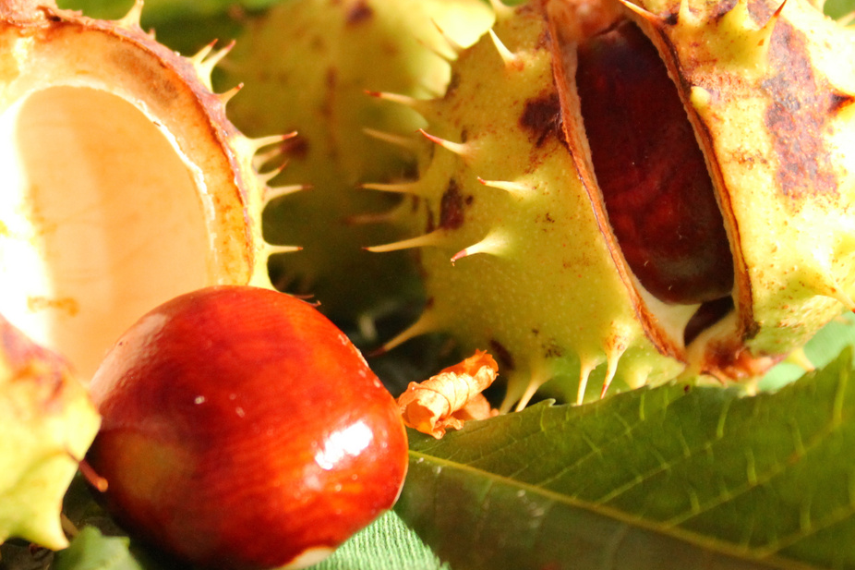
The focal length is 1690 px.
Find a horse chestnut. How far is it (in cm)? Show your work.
Pixel: (245, 430)
Opposite edges: (95, 373), (398, 490)
Apparent size = √((398 - 95)² + (490 - 373)²) = 325 px
Real size ≈ 2.9 cm
Distance from the camera = focal length · real size / apparent size = 1690 · 2.9 / 325 = 15.1 cm
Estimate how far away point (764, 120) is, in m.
0.17
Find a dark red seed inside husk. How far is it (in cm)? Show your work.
Pixel: (652, 168)
Opposite edges: (604, 30), (697, 300)
Apparent size = √((697 - 604)² + (300 - 30)²) = 286 px
Real size ≈ 3.0 cm
Distance from the camera = focal length · real size / apparent size = 1690 · 3.0 / 286 = 17.7 cm
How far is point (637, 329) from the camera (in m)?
0.18
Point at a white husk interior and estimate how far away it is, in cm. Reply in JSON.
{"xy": [49, 202], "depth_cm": 18.9}
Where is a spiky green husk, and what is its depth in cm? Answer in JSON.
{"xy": [753, 153], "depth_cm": 16.9}
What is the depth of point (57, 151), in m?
0.19
